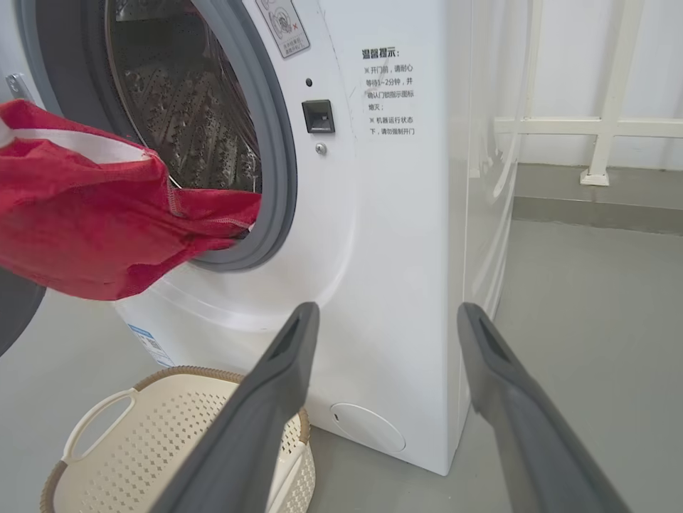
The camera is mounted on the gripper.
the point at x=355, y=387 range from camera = 386 millimetres
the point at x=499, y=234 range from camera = 465 millimetres
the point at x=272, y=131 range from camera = 263 millimetres
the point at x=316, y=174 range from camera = 267 millimetres
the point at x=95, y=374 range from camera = 728 millimetres
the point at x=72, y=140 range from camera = 262 millimetres
